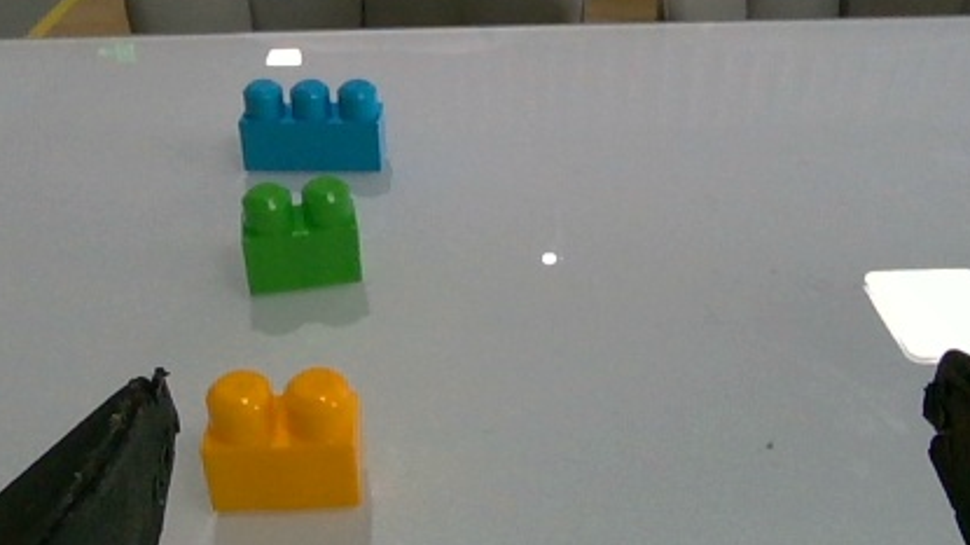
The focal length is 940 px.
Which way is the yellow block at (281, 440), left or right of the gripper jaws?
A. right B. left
B. left
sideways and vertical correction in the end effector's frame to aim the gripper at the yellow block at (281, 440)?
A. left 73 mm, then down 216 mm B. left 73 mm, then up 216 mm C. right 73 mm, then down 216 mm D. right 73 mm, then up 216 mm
A. left 73 mm, then down 216 mm
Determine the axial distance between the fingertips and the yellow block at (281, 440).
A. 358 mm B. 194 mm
B. 194 mm
